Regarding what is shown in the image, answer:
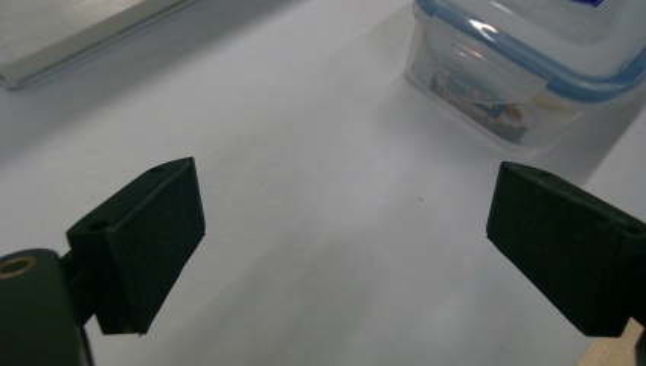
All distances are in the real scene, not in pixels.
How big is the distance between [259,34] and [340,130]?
0.086 m

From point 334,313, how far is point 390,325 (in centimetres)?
2.1

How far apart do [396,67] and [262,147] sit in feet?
0.290

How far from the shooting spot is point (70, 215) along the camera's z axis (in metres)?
0.144

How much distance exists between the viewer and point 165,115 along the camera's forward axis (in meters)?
0.170

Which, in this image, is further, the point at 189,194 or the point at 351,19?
the point at 351,19

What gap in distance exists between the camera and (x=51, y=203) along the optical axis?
14.7cm

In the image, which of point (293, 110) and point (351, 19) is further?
point (351, 19)

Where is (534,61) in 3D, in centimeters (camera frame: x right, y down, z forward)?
(7.5, -4.3, 11.7)

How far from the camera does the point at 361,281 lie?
131mm

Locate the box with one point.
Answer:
(526,69)

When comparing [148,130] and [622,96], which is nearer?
[622,96]

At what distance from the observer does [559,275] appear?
0.075 meters

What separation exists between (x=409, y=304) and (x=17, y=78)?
8.80 inches

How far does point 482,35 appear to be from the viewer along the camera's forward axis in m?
0.125

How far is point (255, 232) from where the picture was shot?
14.0 centimetres

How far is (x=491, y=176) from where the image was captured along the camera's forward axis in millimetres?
153

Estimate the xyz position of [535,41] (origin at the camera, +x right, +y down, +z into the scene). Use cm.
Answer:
(7.8, -5.2, 12.1)
